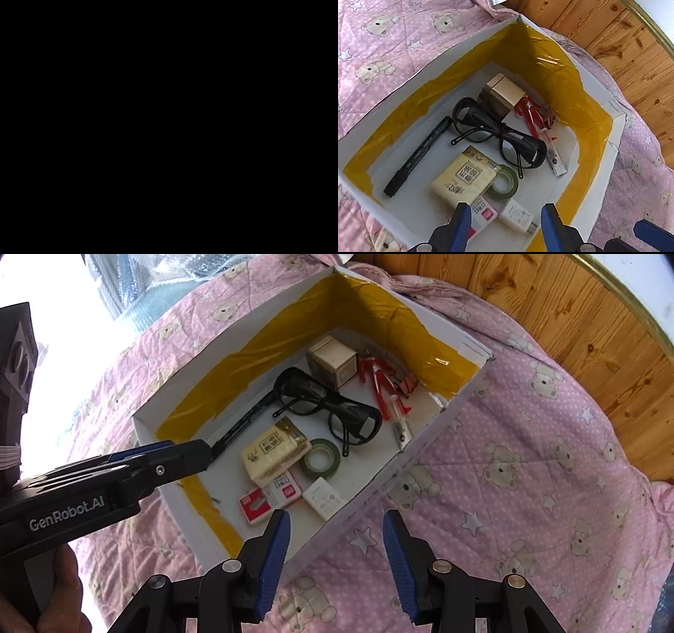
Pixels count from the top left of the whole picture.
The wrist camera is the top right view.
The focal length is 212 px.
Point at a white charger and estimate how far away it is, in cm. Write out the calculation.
Pixel: (518, 220)
Endpoints: (512, 229), (526, 209)
Apparent size = sqrt((526 - 512)^2 + (229 - 209)^2) = 24 px
Physical size: about 3.2 cm
Distance from the camera = focal length * physical size / apparent size = 212 * 3.2 / 24 = 28.3 cm
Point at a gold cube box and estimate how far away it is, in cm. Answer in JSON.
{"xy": [506, 93], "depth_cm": 29.4}
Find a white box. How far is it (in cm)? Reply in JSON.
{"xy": [600, 196], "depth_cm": 20.6}
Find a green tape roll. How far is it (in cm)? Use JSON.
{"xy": [506, 184], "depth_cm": 29.3}
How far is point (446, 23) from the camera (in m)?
0.349
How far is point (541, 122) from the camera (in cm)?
35.4
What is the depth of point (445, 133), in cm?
28.6
